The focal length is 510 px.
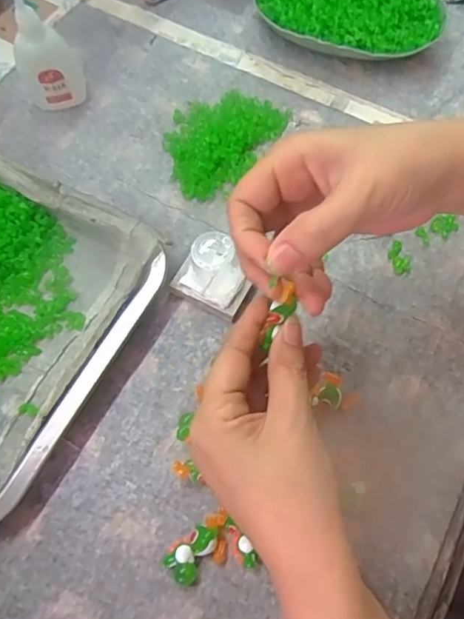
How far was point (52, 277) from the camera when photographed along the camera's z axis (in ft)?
1.182

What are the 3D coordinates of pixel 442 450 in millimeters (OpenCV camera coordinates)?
(131, 87, 308)

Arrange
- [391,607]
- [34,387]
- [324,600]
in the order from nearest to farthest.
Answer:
[324,600] → [391,607] → [34,387]

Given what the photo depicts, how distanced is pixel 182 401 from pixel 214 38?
1.056ft

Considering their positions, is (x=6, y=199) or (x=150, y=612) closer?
(x=150, y=612)

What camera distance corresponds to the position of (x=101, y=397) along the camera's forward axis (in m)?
0.333

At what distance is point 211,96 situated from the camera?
42.4 cm

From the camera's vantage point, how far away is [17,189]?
1.217 feet

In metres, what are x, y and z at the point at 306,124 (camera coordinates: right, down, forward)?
(0.061, -0.153, 0.411)

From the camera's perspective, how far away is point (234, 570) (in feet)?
0.955

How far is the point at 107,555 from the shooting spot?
0.298 meters

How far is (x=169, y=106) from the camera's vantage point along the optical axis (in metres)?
0.422

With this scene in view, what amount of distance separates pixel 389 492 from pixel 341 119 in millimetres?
290

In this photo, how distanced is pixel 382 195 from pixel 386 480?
0.176 metres

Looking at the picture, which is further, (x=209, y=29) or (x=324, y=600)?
(x=209, y=29)

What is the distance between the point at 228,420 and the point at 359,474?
116 millimetres

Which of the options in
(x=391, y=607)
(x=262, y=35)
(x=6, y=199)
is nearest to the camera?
(x=391, y=607)

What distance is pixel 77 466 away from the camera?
1.042 ft

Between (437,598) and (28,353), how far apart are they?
289mm

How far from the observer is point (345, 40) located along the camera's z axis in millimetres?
415

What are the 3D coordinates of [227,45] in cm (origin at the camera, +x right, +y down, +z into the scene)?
(-0.3, -23.3, 44.5)

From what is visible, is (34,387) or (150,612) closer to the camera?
(150,612)

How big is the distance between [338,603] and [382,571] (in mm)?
89
